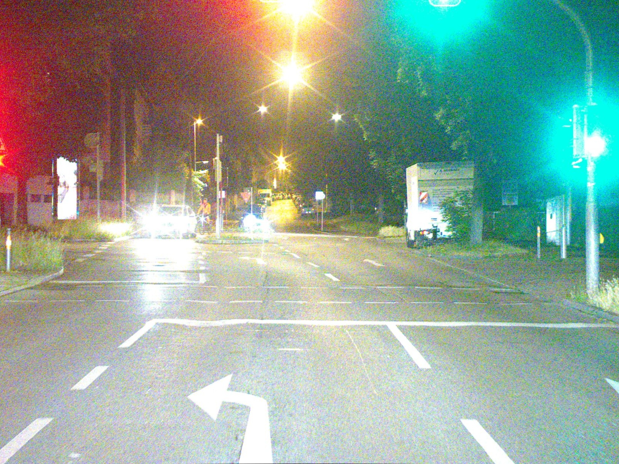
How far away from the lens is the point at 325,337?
15325mm

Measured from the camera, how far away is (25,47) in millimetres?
30830

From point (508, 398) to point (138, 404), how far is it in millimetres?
2921

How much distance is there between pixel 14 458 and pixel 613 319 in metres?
11.8

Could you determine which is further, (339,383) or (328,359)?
(328,359)

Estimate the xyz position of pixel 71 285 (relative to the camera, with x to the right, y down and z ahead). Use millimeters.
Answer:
(-4460, 1004, 24843)

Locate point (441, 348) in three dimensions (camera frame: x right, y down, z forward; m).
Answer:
(1.41, 1.24, 14.19)

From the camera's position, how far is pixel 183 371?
39.8 ft

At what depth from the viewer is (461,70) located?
39770 mm

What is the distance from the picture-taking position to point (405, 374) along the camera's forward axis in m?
12.0

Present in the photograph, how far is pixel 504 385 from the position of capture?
11435 millimetres

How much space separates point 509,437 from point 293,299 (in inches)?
513

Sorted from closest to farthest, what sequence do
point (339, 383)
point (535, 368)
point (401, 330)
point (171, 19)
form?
point (339, 383) → point (535, 368) → point (401, 330) → point (171, 19)

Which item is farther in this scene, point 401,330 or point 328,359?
point 401,330

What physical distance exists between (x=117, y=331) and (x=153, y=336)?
0.74 metres

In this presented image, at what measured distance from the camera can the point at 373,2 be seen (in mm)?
56534

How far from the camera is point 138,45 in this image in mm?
36178

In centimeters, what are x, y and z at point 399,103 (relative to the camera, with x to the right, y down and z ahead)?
(384, -546, 5665)

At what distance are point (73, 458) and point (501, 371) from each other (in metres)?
5.48

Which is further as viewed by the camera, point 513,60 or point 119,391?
point 513,60

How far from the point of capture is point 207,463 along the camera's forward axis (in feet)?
25.8

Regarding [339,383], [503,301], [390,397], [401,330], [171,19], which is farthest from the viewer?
[171,19]

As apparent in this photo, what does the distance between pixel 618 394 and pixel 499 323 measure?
6518 mm
